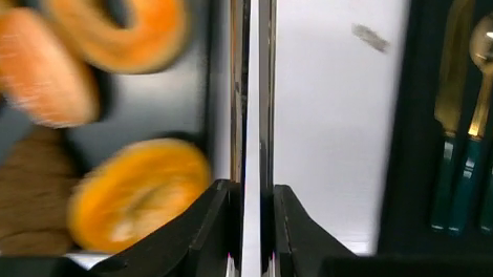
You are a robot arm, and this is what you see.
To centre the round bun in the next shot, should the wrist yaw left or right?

Left.

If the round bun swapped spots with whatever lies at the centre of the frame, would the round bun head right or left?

Right.

